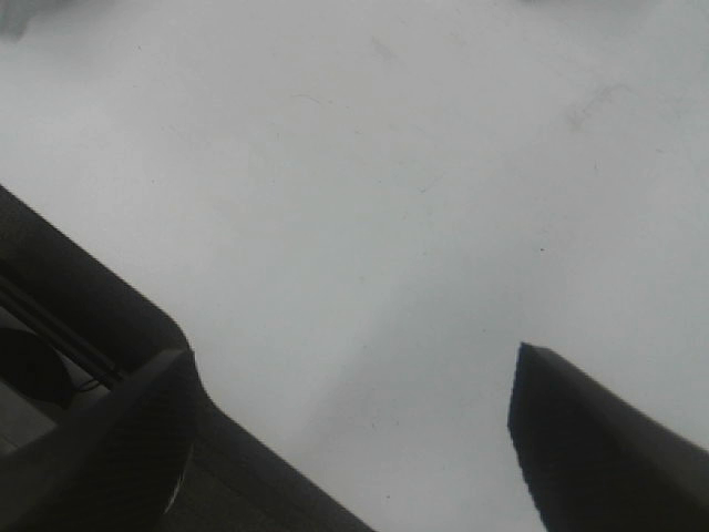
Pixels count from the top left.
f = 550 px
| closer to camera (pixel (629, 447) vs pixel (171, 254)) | Pixel (629, 447) |
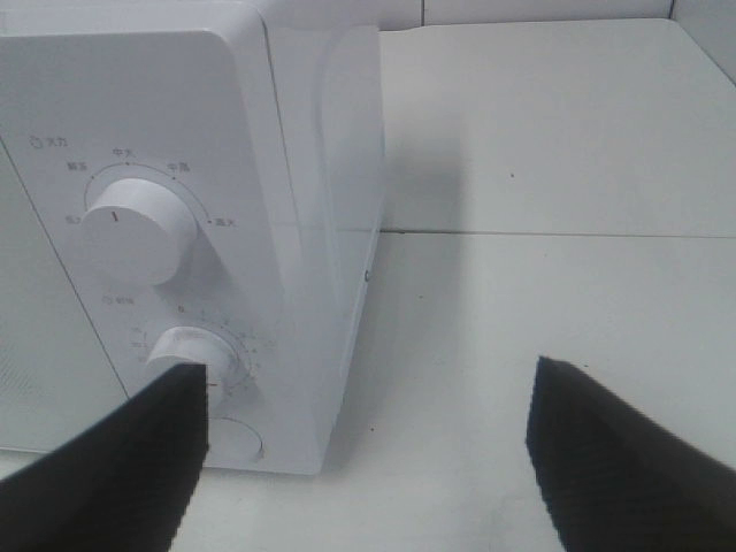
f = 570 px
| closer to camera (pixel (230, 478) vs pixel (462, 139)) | Pixel (230, 478) |
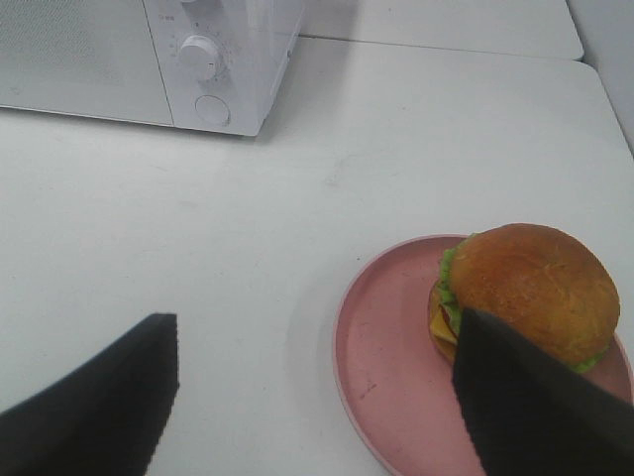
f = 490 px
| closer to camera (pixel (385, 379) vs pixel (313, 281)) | Pixel (385, 379) |
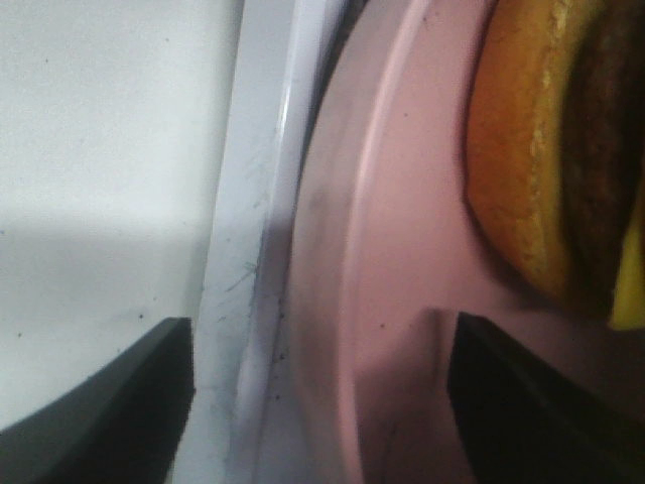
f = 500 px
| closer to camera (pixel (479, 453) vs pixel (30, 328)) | Pixel (479, 453) |
